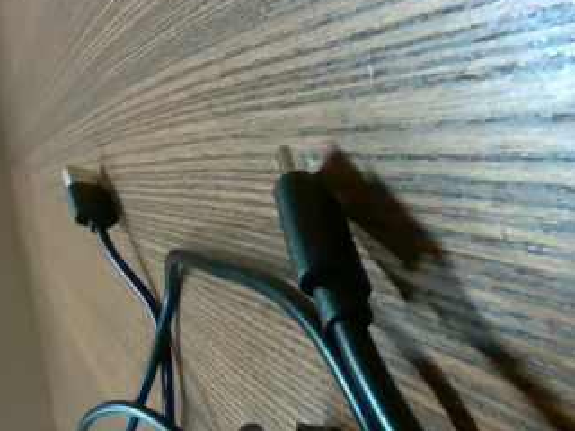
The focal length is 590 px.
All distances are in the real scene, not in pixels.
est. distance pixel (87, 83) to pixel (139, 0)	7.5 centimeters
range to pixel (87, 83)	20.6 centimeters
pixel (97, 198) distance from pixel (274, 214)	12.3 centimeters
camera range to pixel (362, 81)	7.1 centimeters
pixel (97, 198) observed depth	20.2 centimeters
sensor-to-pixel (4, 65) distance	47.2 centimeters
